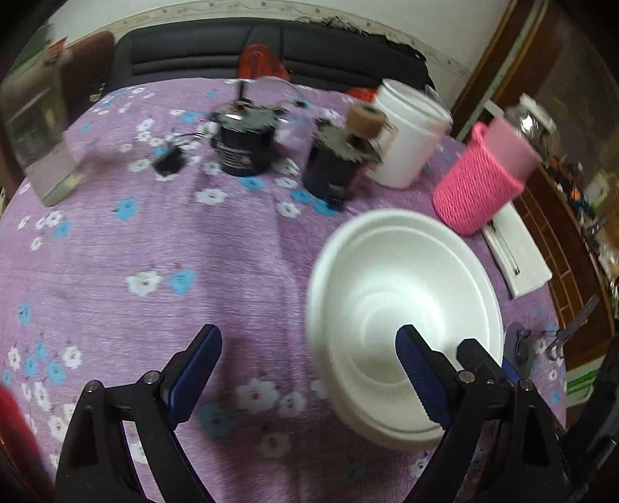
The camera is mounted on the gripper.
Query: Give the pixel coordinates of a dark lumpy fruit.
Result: Not in this picture
